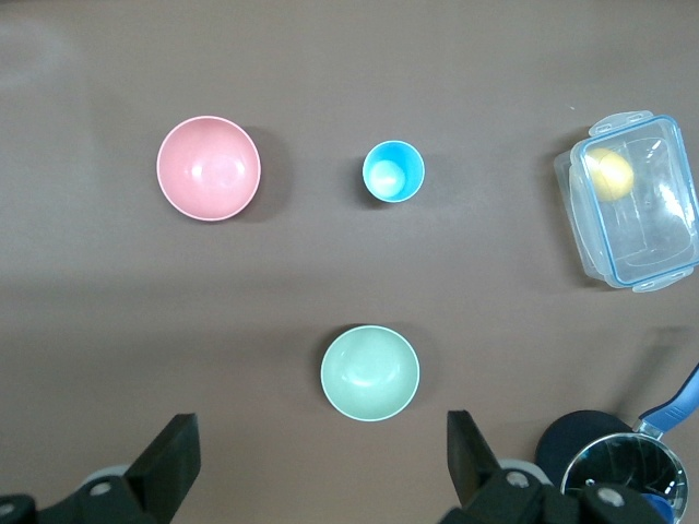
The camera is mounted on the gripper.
(1) The blue bowl at (394, 166) width?
Solution: 8.1 cm
(2) how far away is the blue bowl at (394, 166) from the camera in this shot
Solution: 58.7 cm
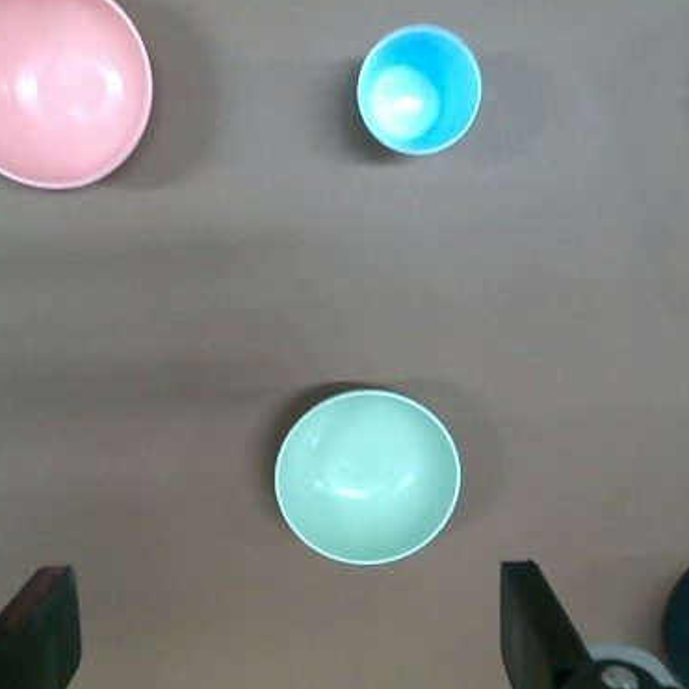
(3) The green bowl at (368, 474) width?
Solution: 13.8 cm
(4) how far away is the green bowl at (368, 474) from the camera in this shot
Solution: 56.6 cm
